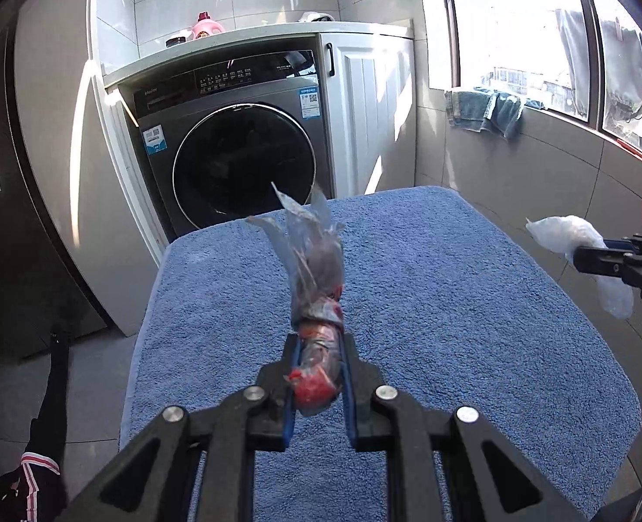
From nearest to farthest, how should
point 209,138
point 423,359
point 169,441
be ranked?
point 169,441 < point 423,359 < point 209,138

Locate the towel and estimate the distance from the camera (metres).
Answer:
[455, 327], 0.259 metres

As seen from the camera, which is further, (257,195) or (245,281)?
(257,195)

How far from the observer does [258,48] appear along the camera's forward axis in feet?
2.05

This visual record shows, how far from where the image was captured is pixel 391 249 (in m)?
0.38

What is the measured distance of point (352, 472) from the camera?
0.16 metres

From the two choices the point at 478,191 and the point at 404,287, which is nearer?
the point at 404,287

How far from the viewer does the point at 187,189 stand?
29.95 inches

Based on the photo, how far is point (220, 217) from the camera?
0.86 m

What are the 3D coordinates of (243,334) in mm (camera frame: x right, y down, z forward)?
(-88, 82, 284)

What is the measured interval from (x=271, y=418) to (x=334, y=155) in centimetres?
98.1

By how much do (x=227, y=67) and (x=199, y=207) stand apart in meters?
0.47

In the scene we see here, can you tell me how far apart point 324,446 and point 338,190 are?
961mm

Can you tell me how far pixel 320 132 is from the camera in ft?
2.79

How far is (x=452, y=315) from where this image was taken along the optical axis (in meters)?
0.27

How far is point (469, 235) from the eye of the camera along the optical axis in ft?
1.26

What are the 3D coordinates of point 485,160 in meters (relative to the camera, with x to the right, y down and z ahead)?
(0.554, -0.346, 0.736)

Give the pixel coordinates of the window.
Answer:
(520, 44)

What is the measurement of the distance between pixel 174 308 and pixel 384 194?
42.8 centimetres
